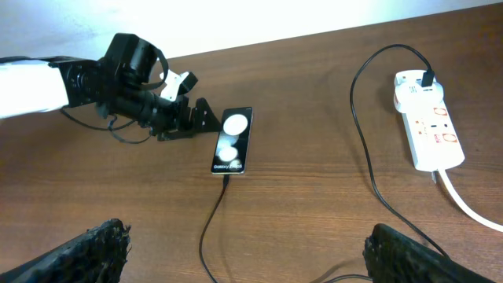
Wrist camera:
lateral offset of the phone at <231, 149> from the gripper fingers? Use cm.
Answer: left 4.0 cm
Advance the TCP 91 cm along its approach direction: would it remain short of the phone at <231, 149>?
Answer: no
